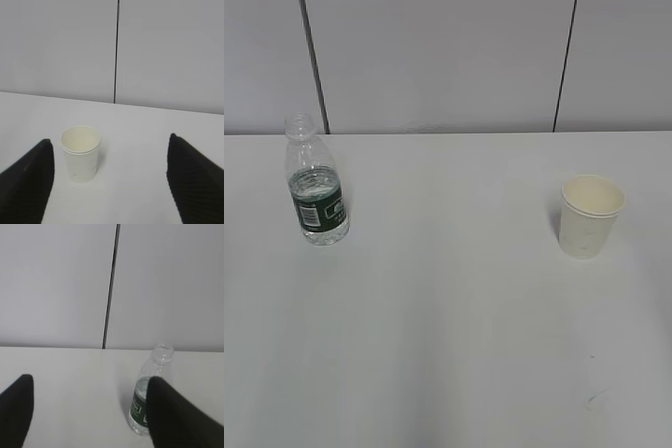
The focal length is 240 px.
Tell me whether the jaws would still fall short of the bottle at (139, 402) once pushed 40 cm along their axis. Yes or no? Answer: no
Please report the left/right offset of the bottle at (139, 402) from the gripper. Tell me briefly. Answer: Estimate: 8.0 cm right.
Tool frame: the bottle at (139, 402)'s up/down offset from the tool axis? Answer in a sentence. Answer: You need 19.2 cm down.
